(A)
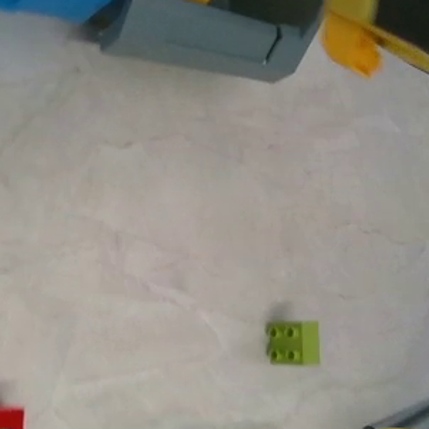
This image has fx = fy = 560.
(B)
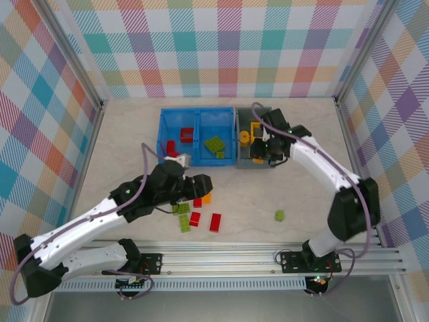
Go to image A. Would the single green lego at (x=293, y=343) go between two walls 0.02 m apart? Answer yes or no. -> No
